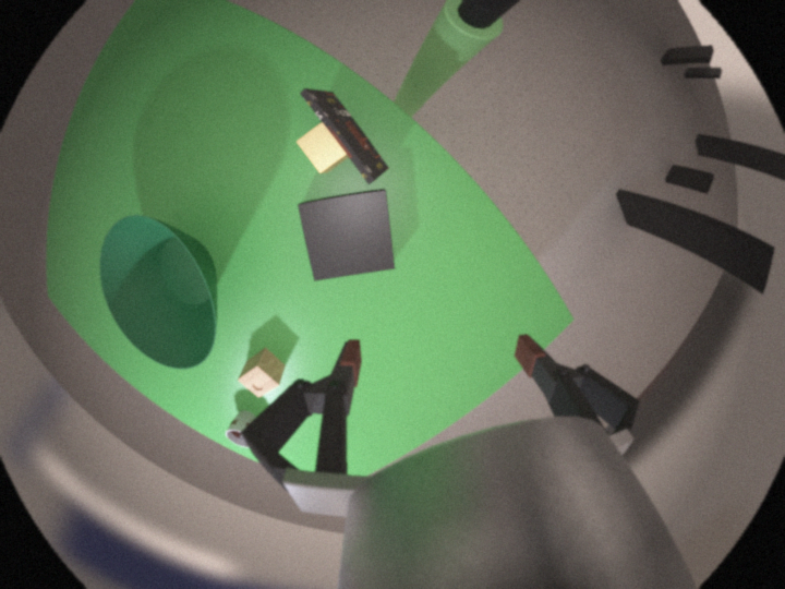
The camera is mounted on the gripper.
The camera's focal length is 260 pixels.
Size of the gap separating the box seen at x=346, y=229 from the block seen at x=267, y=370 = 0.18 metres
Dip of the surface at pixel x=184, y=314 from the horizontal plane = 61°
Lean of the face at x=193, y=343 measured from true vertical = 27°
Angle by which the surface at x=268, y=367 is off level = 89°
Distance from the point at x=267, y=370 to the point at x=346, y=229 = 0.27 metres
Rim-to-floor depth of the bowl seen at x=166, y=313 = 0.11 metres
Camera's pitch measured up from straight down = 27°
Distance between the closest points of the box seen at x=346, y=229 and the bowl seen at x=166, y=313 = 0.13 metres
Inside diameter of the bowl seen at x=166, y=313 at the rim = 0.23 metres
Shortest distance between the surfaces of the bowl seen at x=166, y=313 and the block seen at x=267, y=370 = 0.09 metres
